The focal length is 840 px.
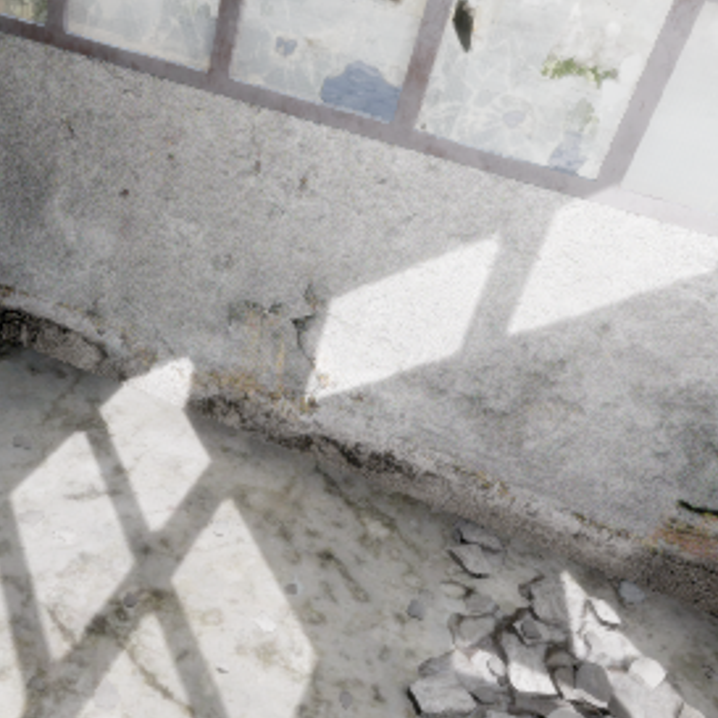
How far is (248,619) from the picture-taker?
17.3 ft

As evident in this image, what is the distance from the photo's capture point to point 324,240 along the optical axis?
612cm

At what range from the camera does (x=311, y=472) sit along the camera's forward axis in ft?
22.3

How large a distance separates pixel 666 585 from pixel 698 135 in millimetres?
18336

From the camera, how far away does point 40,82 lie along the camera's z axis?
6104 mm

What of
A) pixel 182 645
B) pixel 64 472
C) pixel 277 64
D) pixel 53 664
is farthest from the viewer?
pixel 277 64

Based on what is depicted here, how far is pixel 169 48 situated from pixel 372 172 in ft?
47.9

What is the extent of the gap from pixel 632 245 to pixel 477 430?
1679mm

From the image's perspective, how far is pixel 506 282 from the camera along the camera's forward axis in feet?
19.5

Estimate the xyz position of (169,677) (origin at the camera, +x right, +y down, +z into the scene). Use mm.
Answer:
(-1124, 1877, 4729)

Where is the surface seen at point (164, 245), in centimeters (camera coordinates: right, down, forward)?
(-154, -87, 644)

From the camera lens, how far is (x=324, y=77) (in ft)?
63.6

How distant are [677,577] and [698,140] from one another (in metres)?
17.0

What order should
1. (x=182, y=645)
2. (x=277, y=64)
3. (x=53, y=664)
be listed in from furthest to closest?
(x=277, y=64)
(x=182, y=645)
(x=53, y=664)

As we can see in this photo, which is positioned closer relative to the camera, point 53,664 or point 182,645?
point 53,664

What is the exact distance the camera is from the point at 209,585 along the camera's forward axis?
17.8 feet

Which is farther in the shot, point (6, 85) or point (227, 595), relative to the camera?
point (6, 85)

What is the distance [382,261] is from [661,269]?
1.74 m

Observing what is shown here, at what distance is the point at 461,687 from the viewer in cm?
522

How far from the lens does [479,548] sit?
645 centimetres

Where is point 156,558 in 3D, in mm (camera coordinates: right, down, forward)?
(-1390, 1363, 5493)

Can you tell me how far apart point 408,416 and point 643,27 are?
2278cm
